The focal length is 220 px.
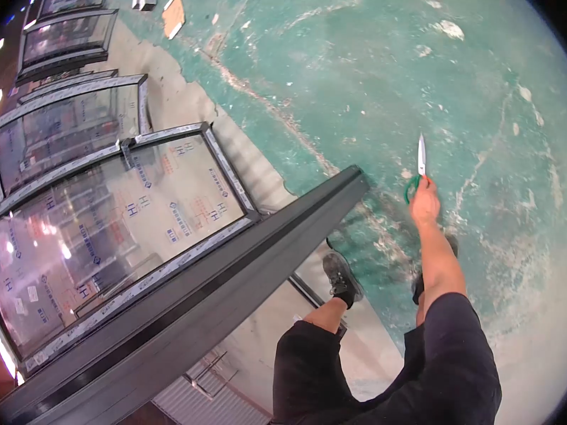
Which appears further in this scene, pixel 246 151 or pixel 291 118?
pixel 246 151

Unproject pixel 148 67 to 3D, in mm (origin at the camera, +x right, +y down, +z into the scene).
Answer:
(-978, -1092, 1106)

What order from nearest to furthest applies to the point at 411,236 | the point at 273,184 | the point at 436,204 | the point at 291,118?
1. the point at 436,204
2. the point at 411,236
3. the point at 291,118
4. the point at 273,184

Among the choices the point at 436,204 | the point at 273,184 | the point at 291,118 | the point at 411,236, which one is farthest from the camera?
the point at 273,184

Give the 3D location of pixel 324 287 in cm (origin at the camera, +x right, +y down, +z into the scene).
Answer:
(20.0, 36.1, 100.1)

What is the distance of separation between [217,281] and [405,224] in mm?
667

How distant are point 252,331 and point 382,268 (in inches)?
50.49

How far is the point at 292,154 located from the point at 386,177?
37.9 cm

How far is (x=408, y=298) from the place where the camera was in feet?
2.565

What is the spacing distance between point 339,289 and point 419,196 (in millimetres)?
501

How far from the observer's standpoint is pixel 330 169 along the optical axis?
2.589 ft

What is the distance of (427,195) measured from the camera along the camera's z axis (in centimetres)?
52.8

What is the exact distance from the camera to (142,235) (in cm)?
234.0

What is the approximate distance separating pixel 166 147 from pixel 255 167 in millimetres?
807

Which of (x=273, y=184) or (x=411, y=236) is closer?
(x=411, y=236)

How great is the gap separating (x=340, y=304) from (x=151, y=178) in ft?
5.472

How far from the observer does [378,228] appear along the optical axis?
768 mm

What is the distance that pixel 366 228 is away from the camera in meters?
0.794

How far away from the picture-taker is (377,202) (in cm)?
72.1

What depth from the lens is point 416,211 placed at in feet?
1.743

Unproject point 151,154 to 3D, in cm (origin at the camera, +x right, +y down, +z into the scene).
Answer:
(-100.6, -45.8, 141.9)

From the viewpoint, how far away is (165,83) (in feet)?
3.513

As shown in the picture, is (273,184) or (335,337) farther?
(273,184)
